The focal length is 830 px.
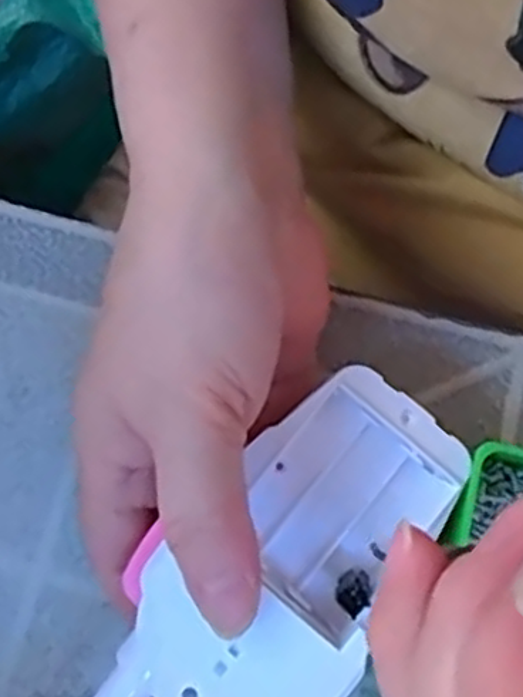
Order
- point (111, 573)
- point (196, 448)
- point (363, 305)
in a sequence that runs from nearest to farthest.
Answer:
point (196, 448) → point (111, 573) → point (363, 305)

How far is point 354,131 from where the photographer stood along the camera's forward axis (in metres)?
0.31

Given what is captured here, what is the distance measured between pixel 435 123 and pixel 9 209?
0.15m

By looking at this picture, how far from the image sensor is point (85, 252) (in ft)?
0.97

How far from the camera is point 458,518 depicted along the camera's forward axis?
0.25 meters

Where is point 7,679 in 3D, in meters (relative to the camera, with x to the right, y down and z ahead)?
(-0.083, 0.106, 0.278)

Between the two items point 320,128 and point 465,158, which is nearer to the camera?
point 465,158

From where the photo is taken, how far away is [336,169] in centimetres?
31.9

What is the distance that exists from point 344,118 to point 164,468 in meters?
0.16

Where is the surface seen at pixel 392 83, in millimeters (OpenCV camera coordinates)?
(44, -89, 275)

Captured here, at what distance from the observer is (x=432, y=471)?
254mm

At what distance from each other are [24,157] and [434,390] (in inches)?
10.75

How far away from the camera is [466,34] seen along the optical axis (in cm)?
21.7

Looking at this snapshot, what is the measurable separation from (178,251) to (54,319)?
93mm

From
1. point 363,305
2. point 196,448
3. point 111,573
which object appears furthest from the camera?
point 363,305

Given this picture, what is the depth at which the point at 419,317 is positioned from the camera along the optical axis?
0.963ft

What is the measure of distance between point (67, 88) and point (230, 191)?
9.52 inches

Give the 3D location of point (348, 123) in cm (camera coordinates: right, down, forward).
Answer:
(3.3, -8.7, 31.3)

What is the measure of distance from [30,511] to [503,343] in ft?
0.56

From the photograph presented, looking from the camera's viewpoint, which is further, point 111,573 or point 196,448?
point 111,573

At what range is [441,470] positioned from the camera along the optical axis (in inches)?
9.94

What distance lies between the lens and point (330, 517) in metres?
0.26

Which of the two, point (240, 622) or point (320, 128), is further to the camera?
point (320, 128)
